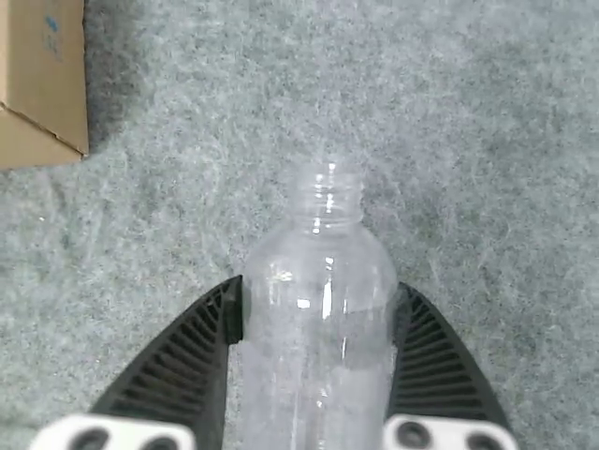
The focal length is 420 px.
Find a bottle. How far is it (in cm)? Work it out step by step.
Pixel: (321, 280)
Endpoints: (243, 304), (391, 308)
Apparent size = √((391 − 243)² + (308 − 304)²) = 148 px
Real size ≈ 4.8 cm
Distance = focal length × real size / apparent size = 420 × 4.8 / 148 = 13.6 cm
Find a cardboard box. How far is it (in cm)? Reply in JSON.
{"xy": [42, 69], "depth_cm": 15.4}
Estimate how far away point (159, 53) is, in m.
0.195
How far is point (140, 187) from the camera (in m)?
0.185
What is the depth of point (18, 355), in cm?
17.6
